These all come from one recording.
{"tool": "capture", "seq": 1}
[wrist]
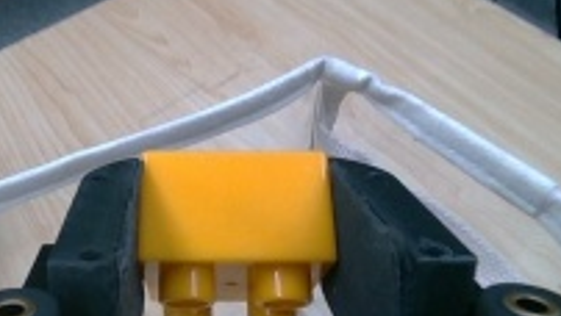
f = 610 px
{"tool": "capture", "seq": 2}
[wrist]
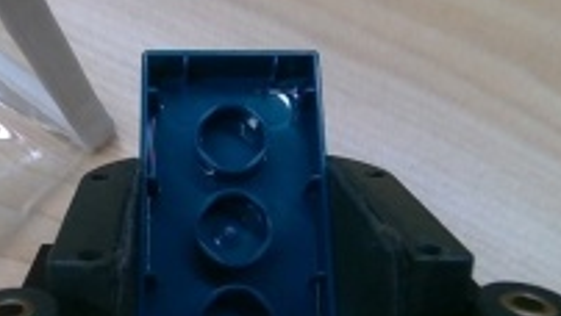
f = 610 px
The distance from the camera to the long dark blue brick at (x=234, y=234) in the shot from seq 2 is 97 millimeters.
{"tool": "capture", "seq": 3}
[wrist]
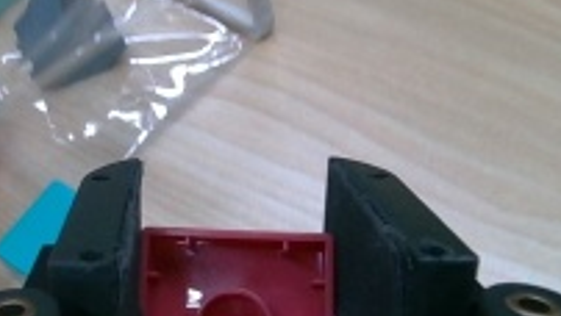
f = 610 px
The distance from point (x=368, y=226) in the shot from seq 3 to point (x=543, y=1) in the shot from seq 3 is 242 millimeters.
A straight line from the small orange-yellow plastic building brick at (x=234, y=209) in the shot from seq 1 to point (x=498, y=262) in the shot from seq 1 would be 331 millimeters long.
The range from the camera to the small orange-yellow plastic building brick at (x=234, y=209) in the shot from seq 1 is 96 millimeters.
